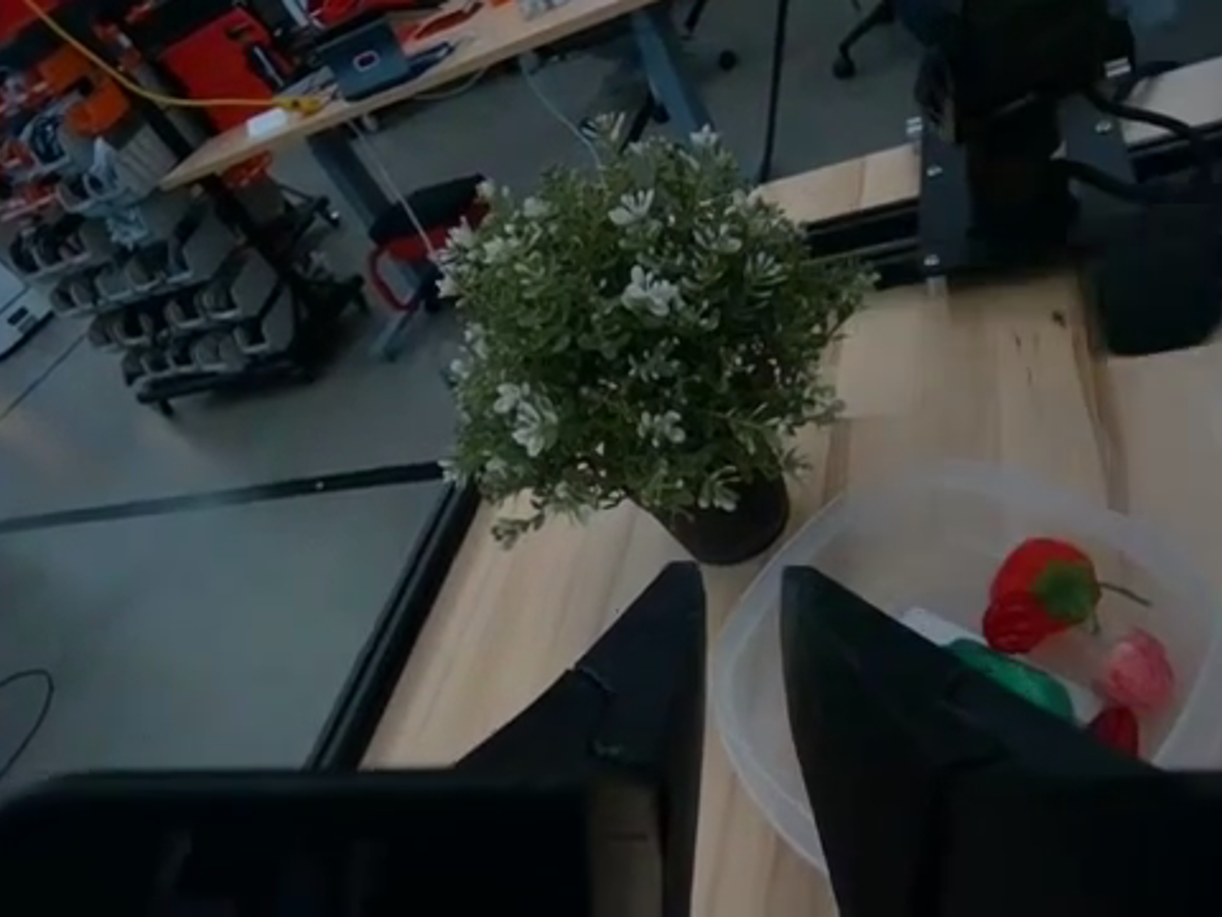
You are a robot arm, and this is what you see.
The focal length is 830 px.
**Which way should I push the red toy fruit at (1047, 589) to get it closer to the bushy green potted plant: right or left, from the camera's view?**
Left

**A point further along the ray from the red toy fruit at (1047, 589) past the bushy green potted plant lies on which side of the bushy green potted plant, left or right?**
Left

**If y grows downward from the top of the photo, does the red toy fruit at (1047, 589) have a smaller y than the bushy green potted plant?**
No

**Someone sees this photo reflected in a mirror. Which half, left or right, should they look at to find the part of the container at (910, 538)?**
Left

